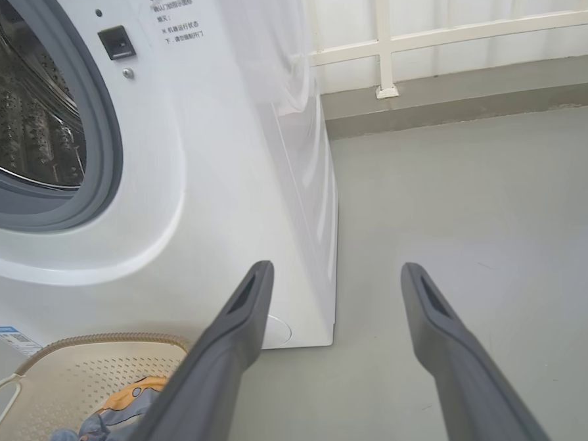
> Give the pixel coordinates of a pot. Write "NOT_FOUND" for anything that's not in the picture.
NOT_FOUND
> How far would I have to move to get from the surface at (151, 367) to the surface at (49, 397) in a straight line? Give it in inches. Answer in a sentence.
They're about 5.6 in apart.
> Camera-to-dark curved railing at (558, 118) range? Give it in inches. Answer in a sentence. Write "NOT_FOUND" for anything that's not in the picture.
NOT_FOUND
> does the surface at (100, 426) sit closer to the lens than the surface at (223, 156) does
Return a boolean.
False
